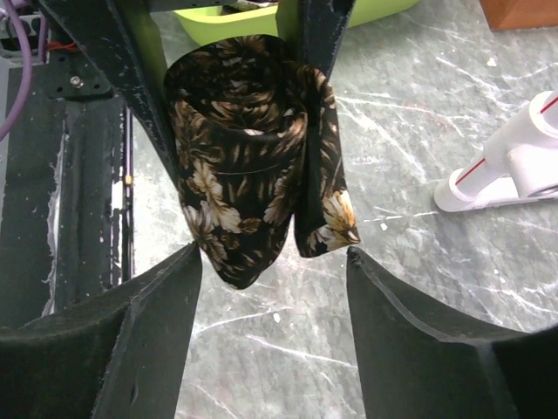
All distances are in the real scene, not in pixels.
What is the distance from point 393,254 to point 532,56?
0.32 m

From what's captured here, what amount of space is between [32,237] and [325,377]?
31.3cm

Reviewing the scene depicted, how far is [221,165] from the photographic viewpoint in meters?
0.11

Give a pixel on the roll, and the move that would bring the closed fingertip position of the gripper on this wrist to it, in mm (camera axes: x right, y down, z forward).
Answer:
(246, 175), offset (-7, -28, -37)

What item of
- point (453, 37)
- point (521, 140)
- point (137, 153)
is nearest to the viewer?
point (521, 140)

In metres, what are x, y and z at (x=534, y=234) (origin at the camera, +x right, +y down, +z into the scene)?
(0.271, 0.026, 0.392)

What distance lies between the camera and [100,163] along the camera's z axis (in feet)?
1.32

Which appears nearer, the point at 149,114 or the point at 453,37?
the point at 149,114

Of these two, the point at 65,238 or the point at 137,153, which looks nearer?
the point at 65,238

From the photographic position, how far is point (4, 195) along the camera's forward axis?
0.39 metres

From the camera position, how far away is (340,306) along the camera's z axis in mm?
366

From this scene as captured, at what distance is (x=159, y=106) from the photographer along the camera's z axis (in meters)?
0.14

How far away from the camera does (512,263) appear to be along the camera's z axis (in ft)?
1.25

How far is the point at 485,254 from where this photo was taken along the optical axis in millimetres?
384

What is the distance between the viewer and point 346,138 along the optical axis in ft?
1.38

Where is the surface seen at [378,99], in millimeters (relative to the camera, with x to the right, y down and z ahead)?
(116, -128, 437)

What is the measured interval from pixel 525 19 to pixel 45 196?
23.35 inches

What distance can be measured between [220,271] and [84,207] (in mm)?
300
